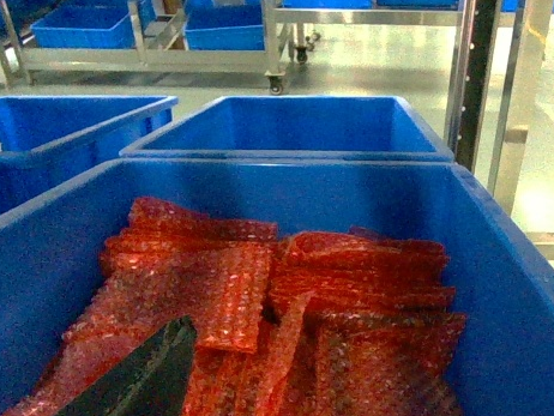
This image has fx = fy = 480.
- How far are the fingers' ends from the red bubble wrap seen at <216, 287>? Reply in plain English.
- Measured at the fingertips, my distance to the red bubble wrap seen at <216, 287> is 28.2cm.
